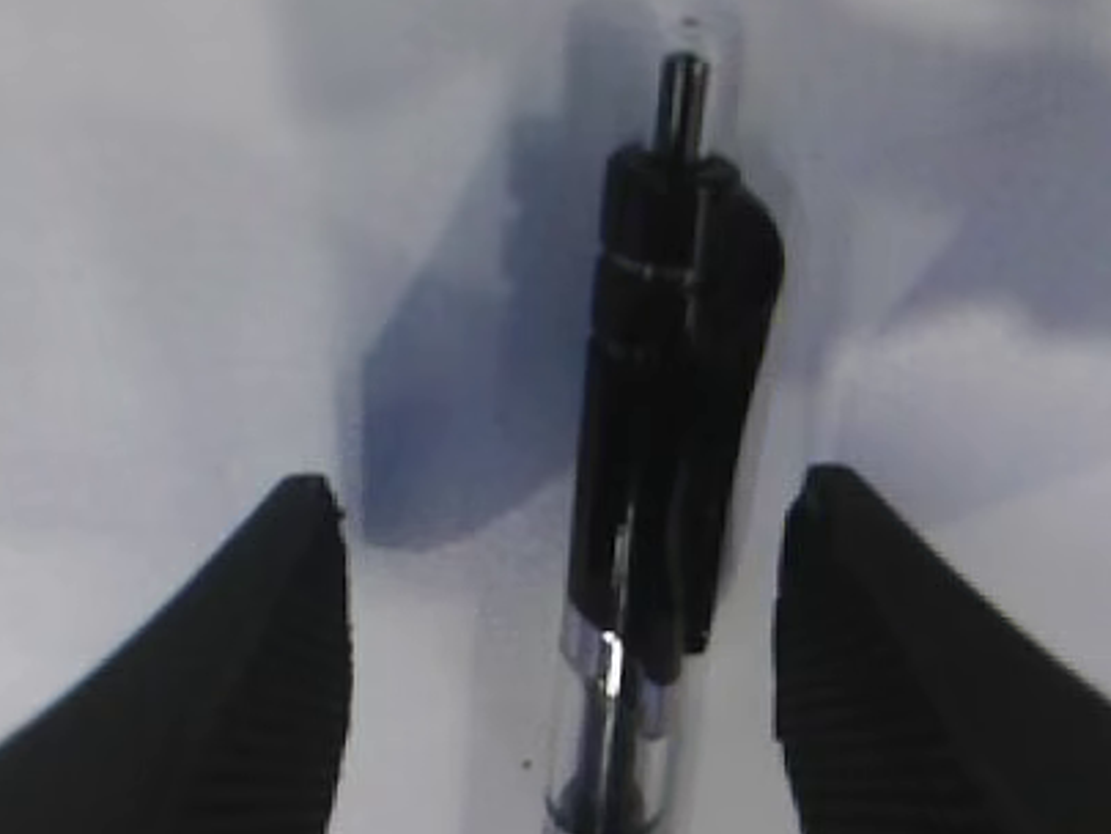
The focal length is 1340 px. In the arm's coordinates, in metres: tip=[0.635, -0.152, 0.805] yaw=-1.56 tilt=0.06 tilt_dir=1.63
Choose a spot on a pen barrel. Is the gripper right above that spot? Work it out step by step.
Pen barrel: at (651, 497)
Where the gripper would land: (555, 500)
Gap right in the picture ≈ 0.009 m
Gap up in the picture ≈ 0.002 m
Picture right, in the arm's axes = (cos(yaw), sin(yaw)) = (cos(-1.56), sin(-1.56)) = (0.011, -1.000)
Picture up, in the arm's axes = (-sin(yaw), cos(yaw)) = (1.000, 0.011)
Move = gap right · picture right + gap up · picture up = 0.009 · (0.011, -1.000) + 0.002 · (1.000, 0.011) = (0.002, -0.009) m
New position = tip + move = (0.635, -0.152) + (0.002, -0.009) = (0.637, -0.161) m
Length of the move = √(0.002² + (-0.009)²) = 0.009 m
Lined up (within 0.02 m)? 0.009 < 0.02, so yes
